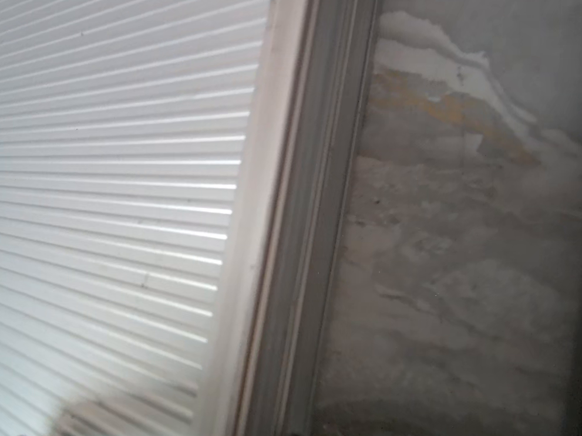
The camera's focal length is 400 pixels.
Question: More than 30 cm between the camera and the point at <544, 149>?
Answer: No

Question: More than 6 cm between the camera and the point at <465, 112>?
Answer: Yes

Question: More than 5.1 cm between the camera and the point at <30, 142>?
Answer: Yes

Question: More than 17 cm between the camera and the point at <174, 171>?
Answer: No

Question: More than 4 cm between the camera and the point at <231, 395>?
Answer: Yes

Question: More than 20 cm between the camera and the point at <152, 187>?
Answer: No

